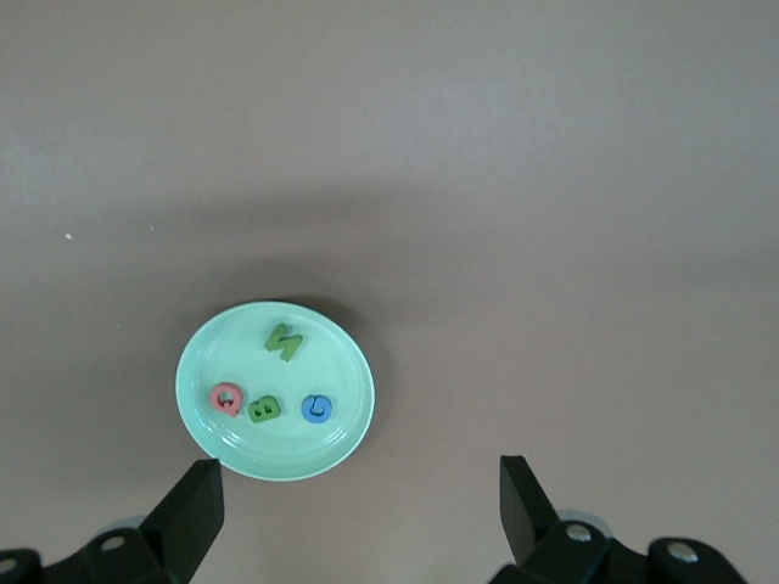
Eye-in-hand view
fingertips to the plate seen at (285, 447) - 374 millimeters
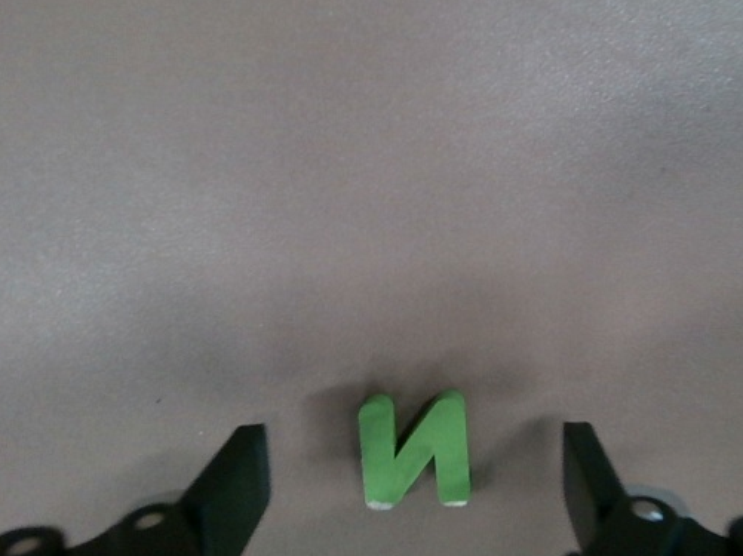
fingertips to the bright green letter seen at (438, 439) - 11 millimeters
